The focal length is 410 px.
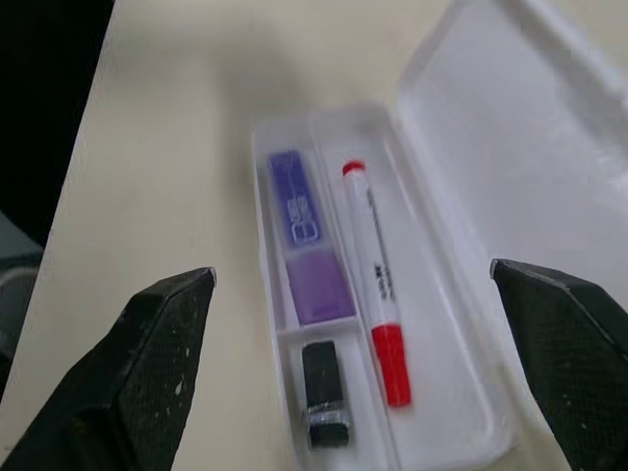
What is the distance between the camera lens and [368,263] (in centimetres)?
20.5

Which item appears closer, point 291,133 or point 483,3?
point 483,3

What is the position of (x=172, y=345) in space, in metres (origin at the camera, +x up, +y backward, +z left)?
(-0.020, -0.076, 0.026)

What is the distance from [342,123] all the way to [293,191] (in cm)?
7.2

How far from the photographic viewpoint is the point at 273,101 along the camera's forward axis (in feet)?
0.934

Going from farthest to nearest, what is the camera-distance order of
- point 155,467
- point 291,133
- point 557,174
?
1. point 291,133
2. point 557,174
3. point 155,467

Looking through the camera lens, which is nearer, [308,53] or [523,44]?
[523,44]

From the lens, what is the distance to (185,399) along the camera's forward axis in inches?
3.24

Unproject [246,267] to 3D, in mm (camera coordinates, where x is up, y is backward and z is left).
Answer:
(-17, -219, 36)

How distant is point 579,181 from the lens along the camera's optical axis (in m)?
0.149

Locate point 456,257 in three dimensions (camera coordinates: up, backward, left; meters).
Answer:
(-0.011, -0.205, -0.071)

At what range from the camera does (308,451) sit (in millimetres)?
169

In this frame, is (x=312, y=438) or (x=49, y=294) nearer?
(x=312, y=438)

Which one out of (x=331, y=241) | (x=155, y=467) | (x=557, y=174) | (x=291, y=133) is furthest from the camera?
(x=291, y=133)

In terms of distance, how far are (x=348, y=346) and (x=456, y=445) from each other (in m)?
0.060

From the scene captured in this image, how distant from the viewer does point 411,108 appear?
0.244 meters

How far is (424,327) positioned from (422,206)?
2.66 inches

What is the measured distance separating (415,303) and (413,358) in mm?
27

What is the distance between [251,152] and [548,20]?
169mm

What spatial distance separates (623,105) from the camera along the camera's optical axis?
0.425 ft

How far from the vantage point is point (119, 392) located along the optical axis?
0.190ft

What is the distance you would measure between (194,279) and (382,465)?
12.4 centimetres

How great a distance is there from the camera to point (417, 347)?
0.191 metres
